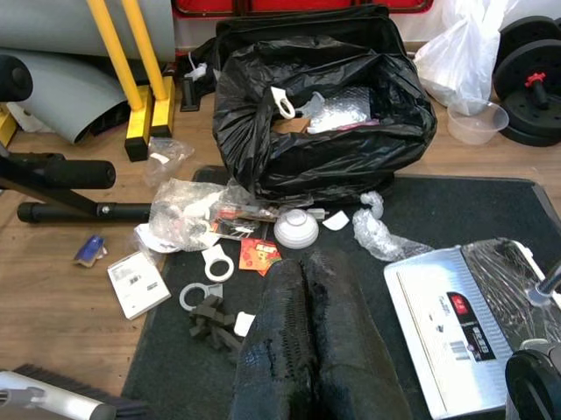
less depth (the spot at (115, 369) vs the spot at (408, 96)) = spot at (115, 369)
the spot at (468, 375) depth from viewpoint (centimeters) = 57.3
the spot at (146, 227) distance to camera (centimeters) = 82.5
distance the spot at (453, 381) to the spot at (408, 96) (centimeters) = 60.7
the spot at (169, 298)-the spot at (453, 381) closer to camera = spot at (453, 381)
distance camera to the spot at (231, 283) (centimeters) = 77.6
